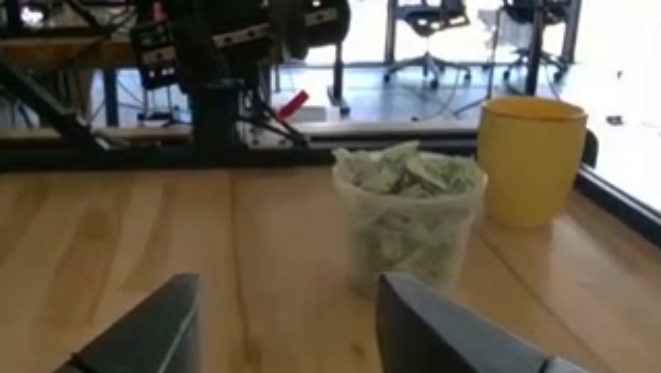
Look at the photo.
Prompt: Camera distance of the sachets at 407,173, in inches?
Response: 18.7 inches

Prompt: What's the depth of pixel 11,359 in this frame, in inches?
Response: 15.4 inches

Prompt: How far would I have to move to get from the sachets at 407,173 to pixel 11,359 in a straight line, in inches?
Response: 11.2 inches

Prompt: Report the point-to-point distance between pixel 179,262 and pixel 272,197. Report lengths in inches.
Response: 6.6 inches

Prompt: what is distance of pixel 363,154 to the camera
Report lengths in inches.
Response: 19.9 inches

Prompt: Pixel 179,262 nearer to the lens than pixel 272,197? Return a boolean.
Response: True

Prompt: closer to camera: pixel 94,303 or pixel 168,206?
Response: Pixel 94,303

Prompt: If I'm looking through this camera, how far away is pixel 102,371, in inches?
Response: 2.7 inches

